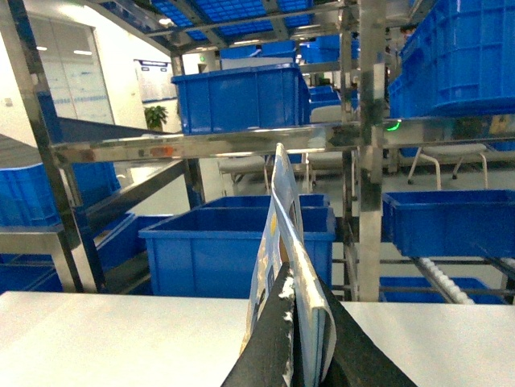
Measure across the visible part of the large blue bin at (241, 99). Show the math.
True span ≈ 36.5 cm
Edge pixels: (180, 106), (308, 92)
Apparent span = √((308 - 180)² + (106 - 92)²) = 129 px
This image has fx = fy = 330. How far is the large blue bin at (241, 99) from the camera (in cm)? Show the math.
Depth = focal length × true span / apparent span = 330 × 36.5 / 129 = 93.4 cm
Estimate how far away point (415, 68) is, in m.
0.61
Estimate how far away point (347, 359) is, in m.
0.06
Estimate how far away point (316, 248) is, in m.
0.71
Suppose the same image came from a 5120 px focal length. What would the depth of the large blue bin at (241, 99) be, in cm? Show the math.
Depth = focal length × true span / apparent span = 5120 × 36.5 / 129 = 1448.7 cm
